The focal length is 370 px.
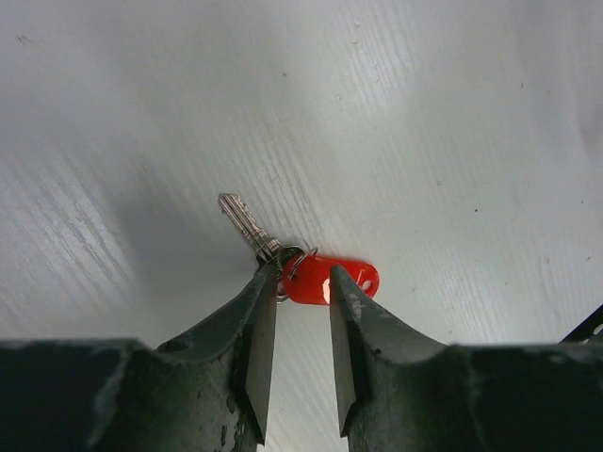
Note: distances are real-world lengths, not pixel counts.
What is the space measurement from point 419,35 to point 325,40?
47 millimetres

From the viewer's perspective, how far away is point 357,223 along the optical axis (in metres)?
0.166

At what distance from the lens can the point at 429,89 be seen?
168 millimetres

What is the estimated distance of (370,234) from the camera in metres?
0.170

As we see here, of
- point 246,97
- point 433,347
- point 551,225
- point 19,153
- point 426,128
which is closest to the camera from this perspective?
point 433,347

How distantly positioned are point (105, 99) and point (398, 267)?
0.141m

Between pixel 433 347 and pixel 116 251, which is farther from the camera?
pixel 116 251

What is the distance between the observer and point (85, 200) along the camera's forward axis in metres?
0.123

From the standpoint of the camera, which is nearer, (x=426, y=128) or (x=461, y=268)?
(x=426, y=128)

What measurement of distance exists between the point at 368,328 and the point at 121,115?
10.5cm

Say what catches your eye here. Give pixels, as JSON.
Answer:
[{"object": "red key", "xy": [355, 275]}]

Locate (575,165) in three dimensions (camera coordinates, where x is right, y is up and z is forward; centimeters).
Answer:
(16.1, 3.6, 21.8)

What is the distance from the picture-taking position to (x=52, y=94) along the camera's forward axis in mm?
114

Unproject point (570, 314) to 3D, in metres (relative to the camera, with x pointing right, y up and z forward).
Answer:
(0.178, -0.060, 0.245)

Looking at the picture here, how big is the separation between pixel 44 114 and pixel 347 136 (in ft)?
0.355

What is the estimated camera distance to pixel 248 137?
14.0cm

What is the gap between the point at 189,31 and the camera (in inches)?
4.95

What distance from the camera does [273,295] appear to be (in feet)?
0.413
